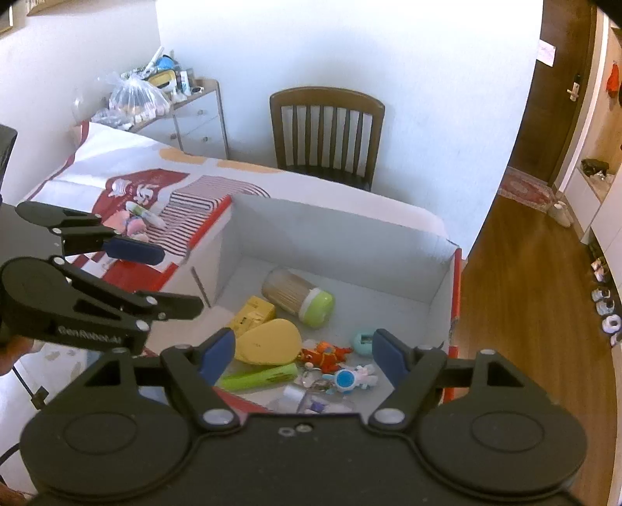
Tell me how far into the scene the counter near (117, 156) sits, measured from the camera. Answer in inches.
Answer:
27.6 in
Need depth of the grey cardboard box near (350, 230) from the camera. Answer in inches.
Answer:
12.6 in
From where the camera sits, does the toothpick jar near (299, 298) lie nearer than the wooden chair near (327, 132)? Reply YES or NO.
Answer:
YES
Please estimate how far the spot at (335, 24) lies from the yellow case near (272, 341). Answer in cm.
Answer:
107.5 cm
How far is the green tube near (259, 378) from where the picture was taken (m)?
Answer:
0.280 m
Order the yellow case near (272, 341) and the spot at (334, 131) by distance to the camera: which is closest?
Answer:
the yellow case near (272, 341)
